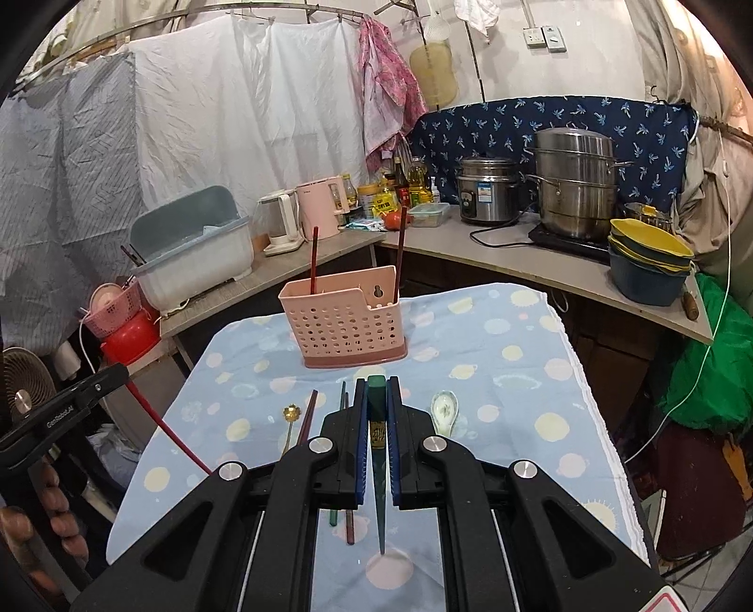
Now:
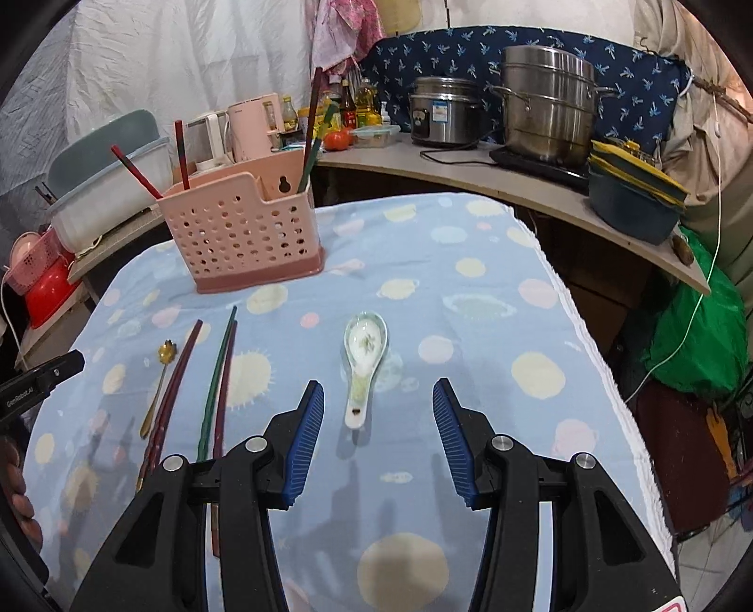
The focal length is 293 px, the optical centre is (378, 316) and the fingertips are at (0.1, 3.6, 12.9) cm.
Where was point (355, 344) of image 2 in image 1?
[437, 411]
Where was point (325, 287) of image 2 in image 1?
[411, 370]
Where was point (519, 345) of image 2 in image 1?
[541, 408]
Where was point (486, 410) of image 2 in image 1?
[517, 449]
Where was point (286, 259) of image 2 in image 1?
[381, 348]
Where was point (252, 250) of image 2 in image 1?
[356, 341]
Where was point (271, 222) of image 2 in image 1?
[373, 323]
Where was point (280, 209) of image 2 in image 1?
[380, 314]
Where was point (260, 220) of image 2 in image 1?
[365, 321]
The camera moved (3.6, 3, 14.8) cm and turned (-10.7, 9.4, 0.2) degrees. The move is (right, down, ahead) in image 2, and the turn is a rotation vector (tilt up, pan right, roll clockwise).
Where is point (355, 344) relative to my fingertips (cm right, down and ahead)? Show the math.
Match in image 1: (437, 411)
Lens distortion: too large to triangulate
Depth ≈ 25.4 cm
Right of the camera = (x − centre x) × depth ÷ focal length = (355 − 378) × 25.4 ÷ 293 = -2.0 cm
Down from the camera = (y − centre y) × depth ÷ focal length = (344 − 316) × 25.4 ÷ 293 = 2.4 cm
Offset = (right, down, depth) − fingertips = (-2.0, 2.4, 25.4) − (0.1, 3.6, 12.9) = (-2.1, -1.2, 12.5) cm
If I closed now, would that point be between the fingertips? no
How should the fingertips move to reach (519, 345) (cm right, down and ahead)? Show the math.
Match in image 1: (541, 408)
Lens distortion: too large to triangulate
Depth ≈ 23.7 cm
Right of the camera ≈ 12.5 cm
Down from the camera ≈ 2.6 cm
Offset = (right, down, depth) − fingertips = (12.5, 2.6, 23.7) − (0.1, 3.6, 12.9) = (12.4, -1.0, 10.8) cm
If I closed now, would that point be between the fingertips? no
